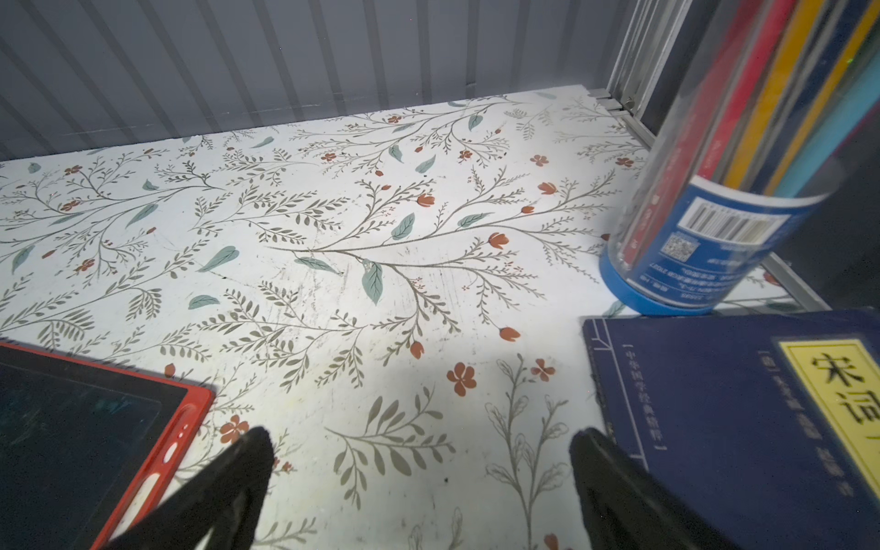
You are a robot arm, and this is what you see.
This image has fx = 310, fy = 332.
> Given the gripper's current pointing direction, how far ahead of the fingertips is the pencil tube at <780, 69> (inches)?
Measured along the approach axis, the fingertips are short of the pencil tube at <780, 69> by 2.4 inches.
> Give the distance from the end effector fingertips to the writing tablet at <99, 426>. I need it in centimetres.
Measured at the fingertips, my distance to the writing tablet at <99, 426> is 19.4 centimetres.
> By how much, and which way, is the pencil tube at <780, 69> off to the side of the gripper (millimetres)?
The lateral shift required before the jaws line up with the pencil tube at <780, 69> is 121 millimetres to the right.
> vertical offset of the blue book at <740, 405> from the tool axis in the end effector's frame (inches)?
The TCP, moving up or down in the end effector's frame to center on the blue book at <740, 405>, needs to go 1.1 inches down.
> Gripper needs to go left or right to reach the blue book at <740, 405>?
The blue book at <740, 405> is positioned to the gripper's right.
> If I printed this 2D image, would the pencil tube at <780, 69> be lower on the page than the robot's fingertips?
No.
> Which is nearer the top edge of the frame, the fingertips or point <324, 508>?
The fingertips are closer to the top edge than point <324, 508>.
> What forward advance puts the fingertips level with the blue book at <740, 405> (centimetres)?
The remaining forward travel before the fingers are even with the blue book at <740, 405> is 3.9 centimetres.
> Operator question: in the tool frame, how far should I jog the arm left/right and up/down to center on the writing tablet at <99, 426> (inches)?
To line the gripper up with the writing tablet at <99, 426> in its own frame, it should move 7.0 inches to the left and 2.3 inches down.
